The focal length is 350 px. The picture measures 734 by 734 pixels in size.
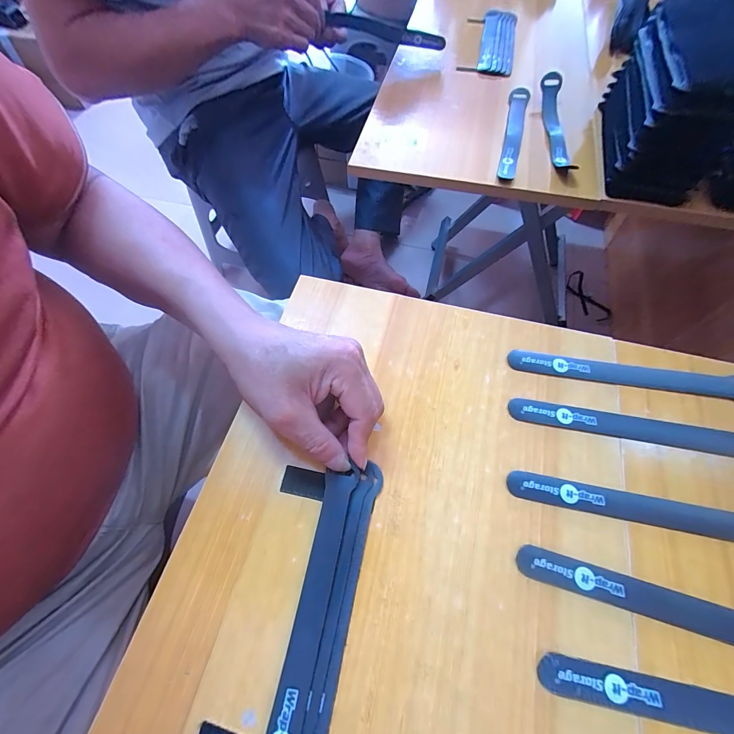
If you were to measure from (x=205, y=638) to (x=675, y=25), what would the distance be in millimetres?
724

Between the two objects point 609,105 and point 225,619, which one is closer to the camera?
point 225,619

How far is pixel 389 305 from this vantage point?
0.328 m

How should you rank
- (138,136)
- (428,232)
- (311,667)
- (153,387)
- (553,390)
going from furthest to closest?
(428,232) > (138,136) > (153,387) > (553,390) > (311,667)

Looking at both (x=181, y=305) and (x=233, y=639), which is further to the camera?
(x=181, y=305)

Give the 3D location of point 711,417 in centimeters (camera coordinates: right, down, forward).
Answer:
(27.5, 4.0, 27.6)

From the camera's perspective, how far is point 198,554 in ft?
0.769

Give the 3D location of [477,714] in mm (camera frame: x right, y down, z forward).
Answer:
(62, 196, 194)

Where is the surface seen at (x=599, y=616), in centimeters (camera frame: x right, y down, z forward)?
(14.6, 15.7, 21.6)

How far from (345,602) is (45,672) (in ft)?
0.843

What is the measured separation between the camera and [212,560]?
23.2 cm

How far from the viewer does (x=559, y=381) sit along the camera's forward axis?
0.955 ft

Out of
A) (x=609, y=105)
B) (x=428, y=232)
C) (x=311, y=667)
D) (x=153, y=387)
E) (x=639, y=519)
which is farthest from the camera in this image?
(x=428, y=232)

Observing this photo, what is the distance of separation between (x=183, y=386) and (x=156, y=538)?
0.165m

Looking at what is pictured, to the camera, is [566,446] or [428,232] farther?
[428,232]

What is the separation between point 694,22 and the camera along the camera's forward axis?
36.7cm

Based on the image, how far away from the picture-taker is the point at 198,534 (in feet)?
0.792

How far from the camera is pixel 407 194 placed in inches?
43.36

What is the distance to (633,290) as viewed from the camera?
93.8 centimetres

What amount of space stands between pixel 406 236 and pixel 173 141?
2.431 feet

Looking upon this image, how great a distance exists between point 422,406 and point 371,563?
4.69 inches

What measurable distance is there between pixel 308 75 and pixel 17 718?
42.99 inches

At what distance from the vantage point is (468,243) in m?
1.020
